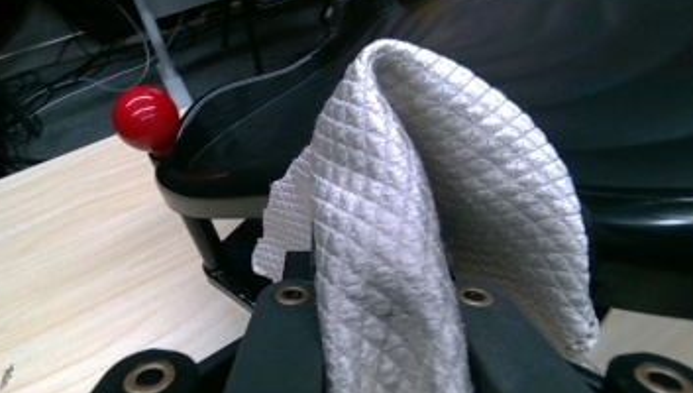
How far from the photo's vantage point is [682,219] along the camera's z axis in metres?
0.098

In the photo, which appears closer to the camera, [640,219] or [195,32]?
[640,219]

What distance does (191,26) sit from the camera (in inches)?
76.48

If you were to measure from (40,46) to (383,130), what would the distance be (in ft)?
7.319

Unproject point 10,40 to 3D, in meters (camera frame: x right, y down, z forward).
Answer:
(-1.383, -0.644, 1.680)

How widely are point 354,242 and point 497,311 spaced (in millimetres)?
29

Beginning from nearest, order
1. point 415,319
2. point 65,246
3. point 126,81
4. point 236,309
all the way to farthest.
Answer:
point 415,319
point 236,309
point 65,246
point 126,81

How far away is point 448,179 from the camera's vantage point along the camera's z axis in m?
0.093

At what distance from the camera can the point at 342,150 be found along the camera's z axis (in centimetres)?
7.6

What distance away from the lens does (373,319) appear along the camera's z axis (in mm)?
68

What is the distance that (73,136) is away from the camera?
1.472 meters

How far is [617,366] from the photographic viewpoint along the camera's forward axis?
0.064 metres

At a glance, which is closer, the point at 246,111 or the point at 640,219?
the point at 640,219

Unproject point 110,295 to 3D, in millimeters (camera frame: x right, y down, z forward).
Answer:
(-171, 72, 297)

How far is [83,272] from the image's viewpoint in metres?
0.312

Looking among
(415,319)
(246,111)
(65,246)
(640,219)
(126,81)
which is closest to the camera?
(415,319)

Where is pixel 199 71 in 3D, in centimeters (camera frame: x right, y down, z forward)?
(-59.6, -50.3, 170.0)

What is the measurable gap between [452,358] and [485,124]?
0.044m

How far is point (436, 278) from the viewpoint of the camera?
6.8 cm

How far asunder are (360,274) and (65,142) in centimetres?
171.7

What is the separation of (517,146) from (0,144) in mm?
1791

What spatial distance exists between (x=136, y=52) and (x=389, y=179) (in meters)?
2.104

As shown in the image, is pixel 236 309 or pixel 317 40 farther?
pixel 317 40
